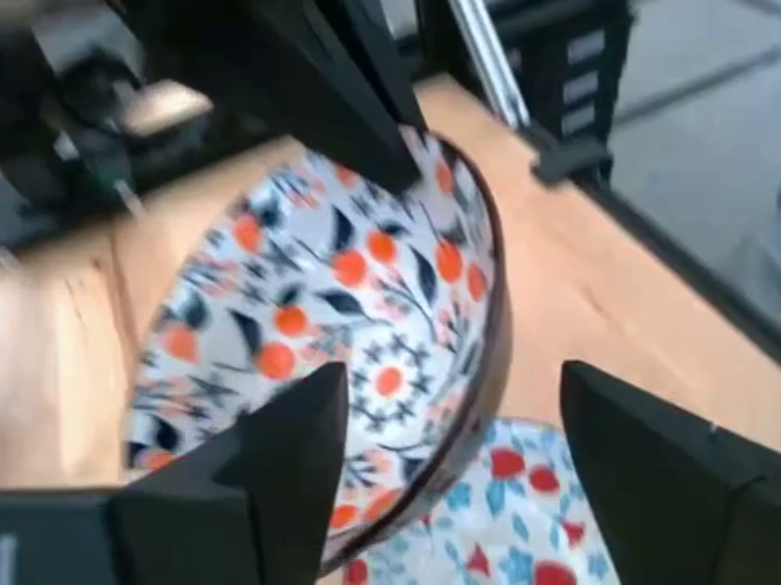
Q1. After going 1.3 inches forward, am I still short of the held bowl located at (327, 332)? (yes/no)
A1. yes

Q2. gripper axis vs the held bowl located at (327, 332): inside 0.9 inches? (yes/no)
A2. no

